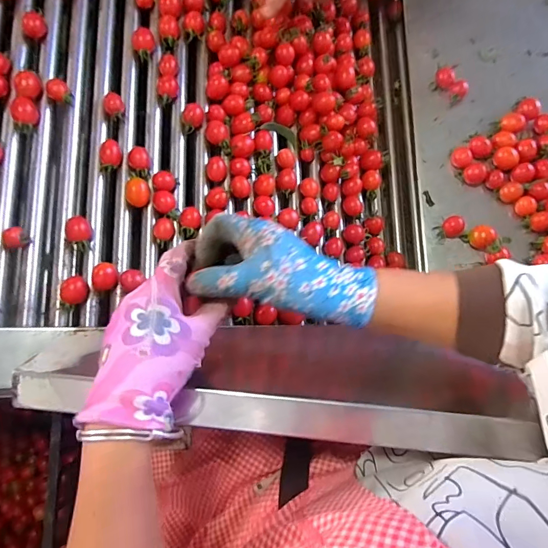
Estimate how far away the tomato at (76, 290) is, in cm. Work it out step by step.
Edge pixels: (74, 276), (74, 306)
Real span ≈ 3.4 cm
Span in pixels = 306 − 276 = 30 px
Focal length ≈ 400 px
Depth = focal length × real span / span in pixels = 400 × 3.4 / 30 = 45.3 cm
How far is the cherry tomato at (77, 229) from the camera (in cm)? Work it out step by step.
Edge pixels: (78, 215), (78, 243)
Real span ≈ 3.2 cm
Span in pixels = 243 − 215 = 28 px
Depth = focal length × real span / span in pixels = 400 × 3.2 / 28 = 45.7 cm
